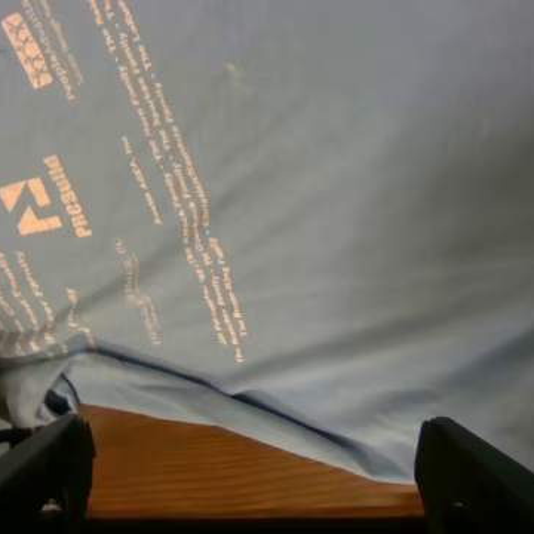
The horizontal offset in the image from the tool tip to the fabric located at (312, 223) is 3.0 centimetres to the right.
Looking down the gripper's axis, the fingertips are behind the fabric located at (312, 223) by 17.5 centimetres.
